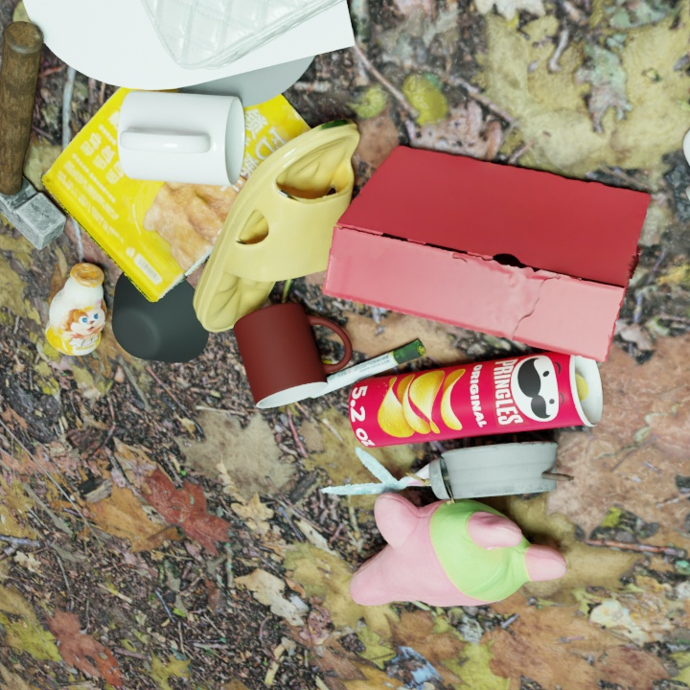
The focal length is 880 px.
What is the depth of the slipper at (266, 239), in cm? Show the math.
Edge pixels: (321, 125), (227, 331)
Physical span across the view ≈ 20.4 cm
Span in the image = √((321 - 227)² + (331 - 125)²) = 226 px
Distance from the camera = focal length × physical span / span in the image = 880 × 20.4 / 226 = 79.4 cm
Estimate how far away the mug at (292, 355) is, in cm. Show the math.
Edge pixels: (245, 371), (350, 340)
Physical span across the view ≈ 10.6 cm
Span in the image = √((350 - 245)² + (371 - 340)²) = 109 px
Distance from the camera = focal length × physical span / span in the image = 880 × 10.6 / 109 = 85.6 cm
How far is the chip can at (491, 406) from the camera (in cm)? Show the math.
Edge pixels: (349, 411), (601, 387)
Physical span across the view ≈ 23.1 cm
Span in the image = √((601 - 349)² + (411 - 387)²) = 253 px
Distance from the camera = focal length × physical span / span in the image = 880 × 23.1 / 253 = 80.3 cm
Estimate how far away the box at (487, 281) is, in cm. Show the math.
Edge pixels: (500, 164), (410, 600)
Physical span across the view ≈ 35.0 cm
Span in the image = √((500 - 410)² + (600 - 164)²) = 445 px
Distance from the camera = focal length × physical span / span in the image = 880 × 35.0 / 445 = 69.2 cm
